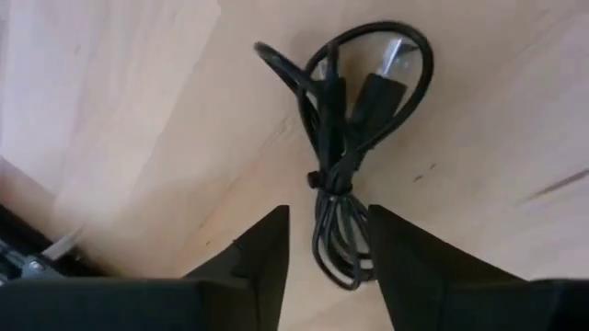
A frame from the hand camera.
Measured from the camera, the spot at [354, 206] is 12.9 cm away.
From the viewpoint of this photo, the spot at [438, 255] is 6.9 cm away.
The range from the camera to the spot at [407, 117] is 10.9 cm.
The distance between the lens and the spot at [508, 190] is 12.1 cm.
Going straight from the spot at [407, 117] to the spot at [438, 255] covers 5.6 cm.
